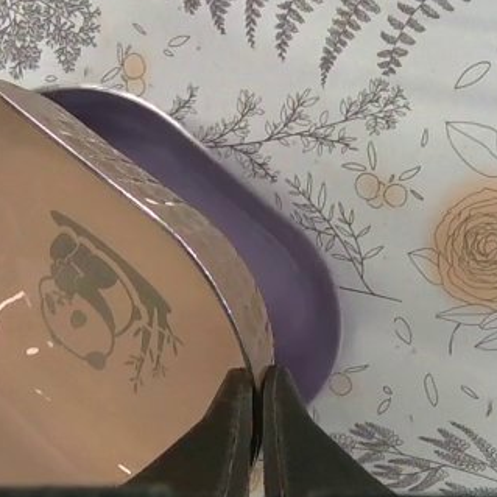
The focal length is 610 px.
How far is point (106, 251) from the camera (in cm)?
17.6
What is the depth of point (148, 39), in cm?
23.7
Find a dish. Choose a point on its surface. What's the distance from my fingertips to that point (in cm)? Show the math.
Where the fingertips would meet: at (259, 383), depth: about 14.9 cm
Dish: at (290, 273), depth: about 23.6 cm
Ahead = object depth - fingertip depth = 23.6 - 14.9 = 8.7 cm
Right of the fingertips: about 1.1 cm
Down from the fingertips: about -3.1 cm
Total distance = sqrt(ahead^2 + right^2 + down^2) = sqrt(8.7^2 + 1.1^2 + (-3.1)^2) = 9.3 cm
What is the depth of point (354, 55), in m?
0.21
